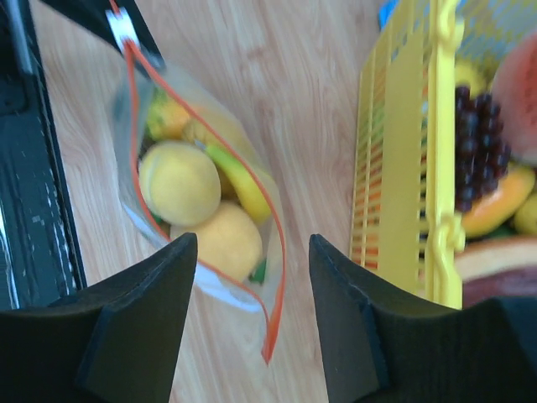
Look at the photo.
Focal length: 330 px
- the round yellow-tan fruit @ (x=179, y=180) camera range: 23.4 cm
- true width of the round yellow-tan fruit @ (x=179, y=180): 5.9 cm
- more distant: the watermelon slice @ (x=515, y=79) or the yellow basket: The watermelon slice
